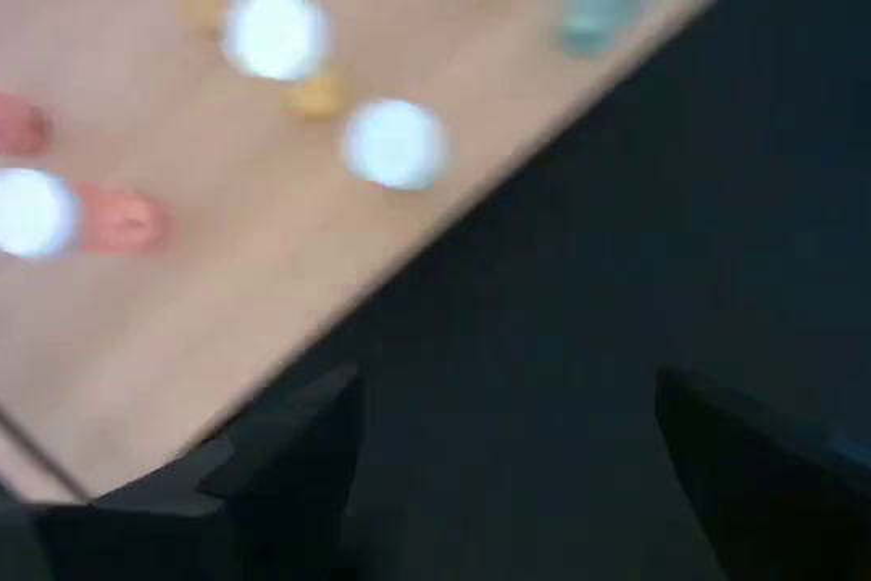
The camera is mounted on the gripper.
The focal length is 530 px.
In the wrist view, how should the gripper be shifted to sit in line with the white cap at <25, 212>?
Left: 138 mm, up: 27 mm
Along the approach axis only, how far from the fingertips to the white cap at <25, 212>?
Approx. 52 mm
